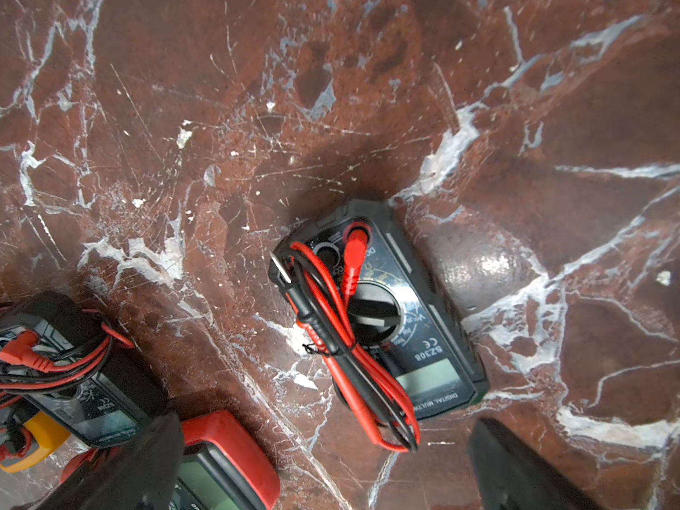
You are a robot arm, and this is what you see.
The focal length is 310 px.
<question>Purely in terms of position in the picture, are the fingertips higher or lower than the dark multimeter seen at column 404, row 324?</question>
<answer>lower</answer>
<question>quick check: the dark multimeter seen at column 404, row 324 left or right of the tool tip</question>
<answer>right</answer>
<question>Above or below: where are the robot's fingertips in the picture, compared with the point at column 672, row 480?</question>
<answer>above</answer>
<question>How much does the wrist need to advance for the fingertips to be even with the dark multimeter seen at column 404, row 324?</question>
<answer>5.5 cm</answer>
